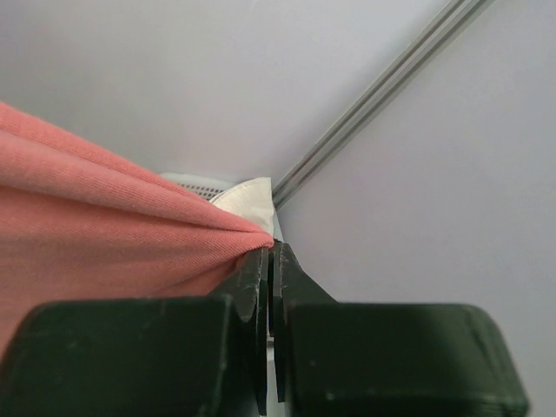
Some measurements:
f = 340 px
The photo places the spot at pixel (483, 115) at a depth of 42.1 cm.
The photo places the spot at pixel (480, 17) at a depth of 45.0 cm.
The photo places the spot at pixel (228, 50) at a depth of 47.5 cm.
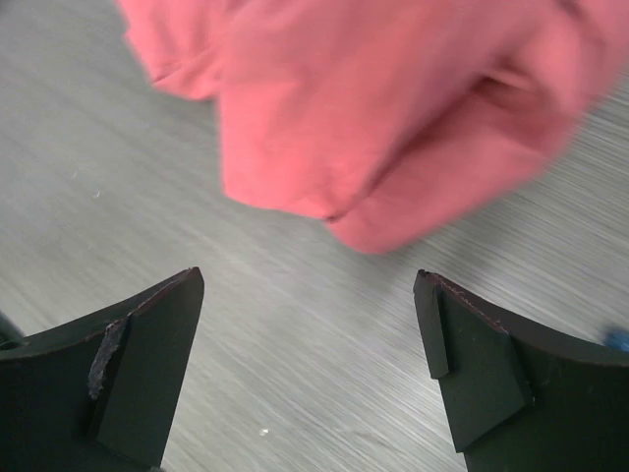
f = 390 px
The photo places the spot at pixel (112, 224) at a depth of 34.0 cm.
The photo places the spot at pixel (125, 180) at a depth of 33.4 cm.
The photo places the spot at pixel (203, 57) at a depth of 27.2 cm.
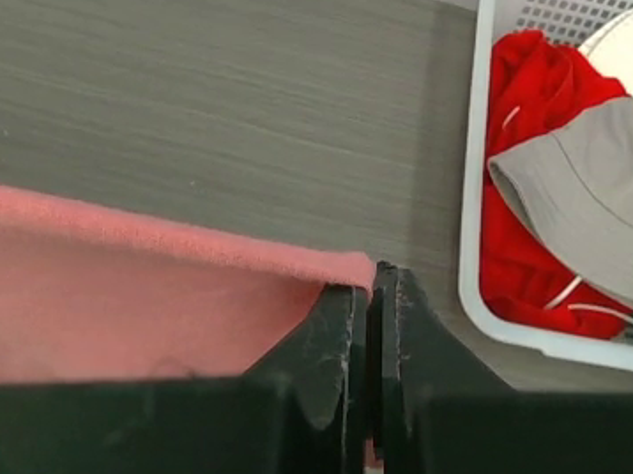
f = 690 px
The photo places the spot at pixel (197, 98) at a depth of 62.1 cm.
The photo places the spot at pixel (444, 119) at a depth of 63.8 cm.
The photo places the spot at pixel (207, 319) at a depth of 15.5 cm.
